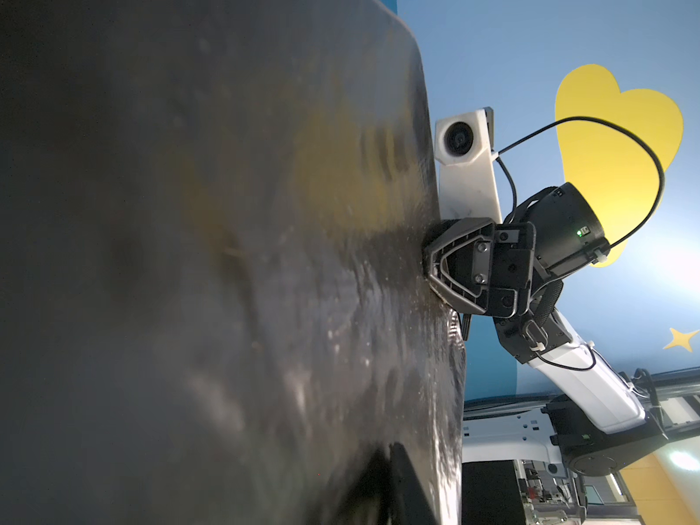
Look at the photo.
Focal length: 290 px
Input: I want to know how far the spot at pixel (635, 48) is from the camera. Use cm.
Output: It's roughly 48.4 cm from the lens.
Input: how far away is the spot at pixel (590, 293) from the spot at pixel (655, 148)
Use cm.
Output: I get 27.6 cm.
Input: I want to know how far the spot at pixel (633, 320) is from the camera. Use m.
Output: That's 0.633 m.
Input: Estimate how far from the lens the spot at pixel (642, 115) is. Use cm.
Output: The spot at pixel (642, 115) sits about 50.8 cm away.
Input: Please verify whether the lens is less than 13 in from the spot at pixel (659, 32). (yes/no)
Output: no
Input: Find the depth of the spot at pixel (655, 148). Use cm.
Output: Close to 52.0 cm.
